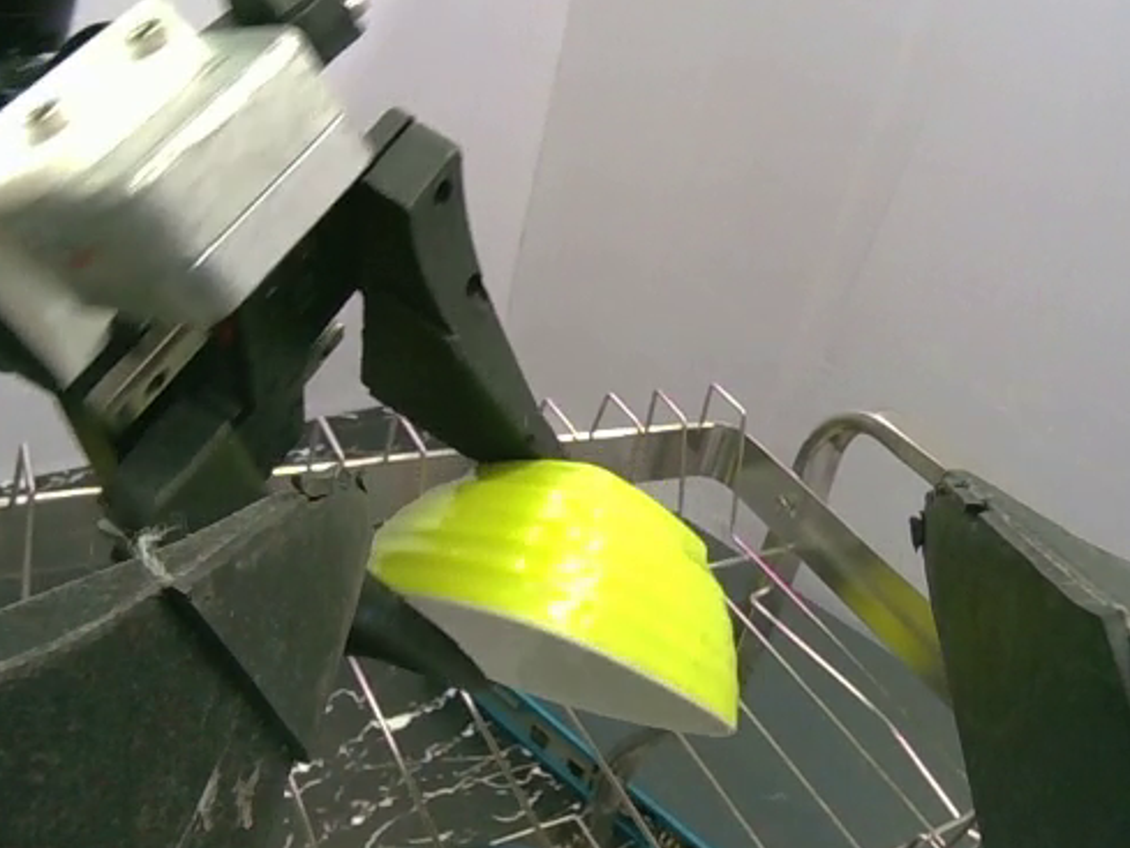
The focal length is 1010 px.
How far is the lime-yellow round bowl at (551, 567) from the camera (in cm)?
25.0
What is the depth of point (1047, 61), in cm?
74.2
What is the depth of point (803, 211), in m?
0.900
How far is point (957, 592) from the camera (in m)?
0.132
